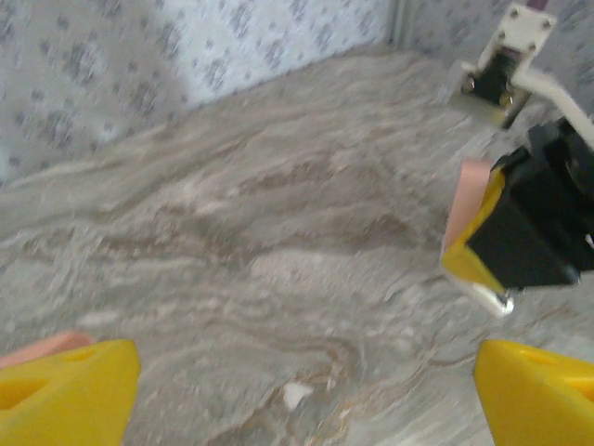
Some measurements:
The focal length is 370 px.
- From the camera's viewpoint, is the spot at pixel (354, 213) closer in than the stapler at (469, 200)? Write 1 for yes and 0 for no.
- 0
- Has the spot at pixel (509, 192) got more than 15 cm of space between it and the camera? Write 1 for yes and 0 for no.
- 1
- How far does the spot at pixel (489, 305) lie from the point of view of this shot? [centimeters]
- 26.1 cm
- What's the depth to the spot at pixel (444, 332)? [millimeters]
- 296 mm
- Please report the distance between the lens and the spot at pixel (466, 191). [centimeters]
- 21.0 cm
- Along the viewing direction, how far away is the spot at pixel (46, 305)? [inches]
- 12.5 in
